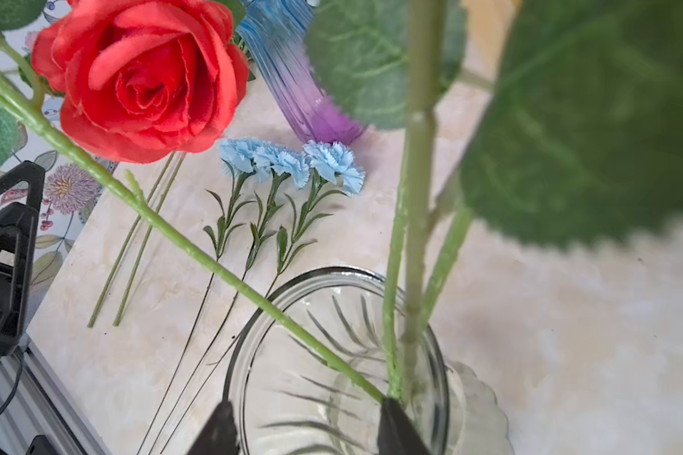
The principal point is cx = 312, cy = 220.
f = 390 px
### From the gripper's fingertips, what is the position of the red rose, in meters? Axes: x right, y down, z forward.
(-0.061, -0.102, 0.050)

